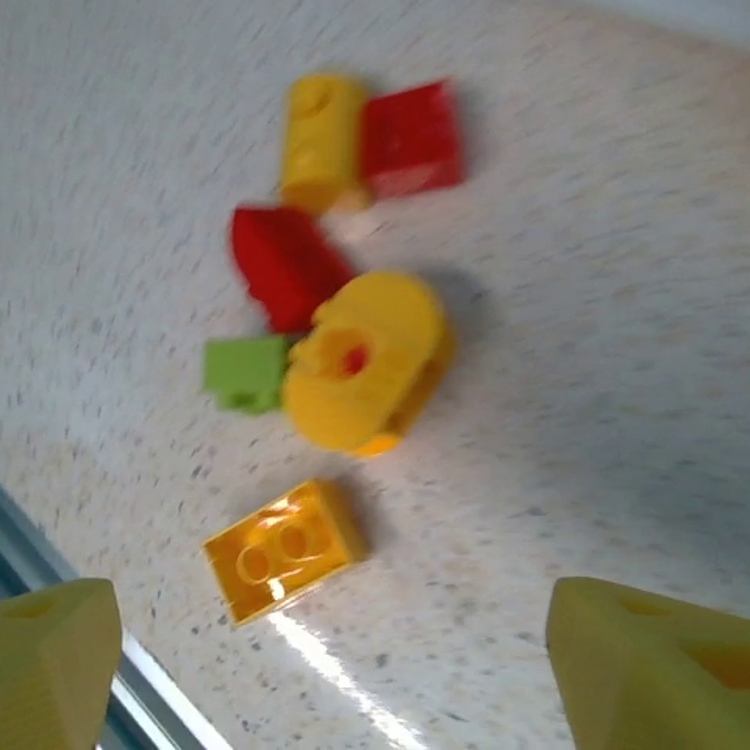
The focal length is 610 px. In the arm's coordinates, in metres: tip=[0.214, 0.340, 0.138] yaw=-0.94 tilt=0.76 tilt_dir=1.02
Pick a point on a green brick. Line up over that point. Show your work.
Green brick: at (242, 367)
Where the gripper would land: (456, 563)
Error right in the picture ≈ -0.065 m
Error up in the picture ≈ 0.066 m
Picture right, in the arm's axes = (cos(yaw), sin(yaw)) = (cos(-0.94), sin(-0.94)) = (0.590, -0.808)
Picture up, in the arm's axes = (-sin(yaw), cos(yaw)) = (0.808, 0.590)
Move = error right * picture right + error up * picture up = -0.065 * (0.590, -0.808) + 0.066 * (0.808, 0.590) = (0.015, 0.091) m
New position = tip + move = (0.214, 0.340) + (0.015, 0.091) = (0.229, 0.431) m
Distance to move = sqrt(0.015^2 + 0.091^2) = 0.092 m
Lined up before the move (within 0.02 m)? 0.092 >= 0.02, so no
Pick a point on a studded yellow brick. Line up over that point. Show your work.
Studded yellow brick: at (322, 180)
Where the gripper would land: (456, 563)
Error right in the picture ≈ -0.035 m
Error up in the picture ≈ 0.133 m
Picture right, in the arm's axes = (cos(yaw), sin(yaw)) = (cos(-0.94), sin(-0.94)) = (0.590, -0.808)
Picture up, in the arm's axes = (-sin(yaw), cos(yaw)) = (0.808, 0.590)
Move = error right * picture right + error up * picture up = -0.035 * (0.590, -0.808) + 0.133 * (0.808, 0.590) = (0.087, 0.107) m
New position = tip + move = (0.214, 0.340) + (0.087, 0.107) = (0.301, 0.447) m
Distance to move = sqrt(0.087^2 + 0.107^2) = 0.138 m
Lined up before the move (within 0.02 m)? 0.138 >= 0.02, so no
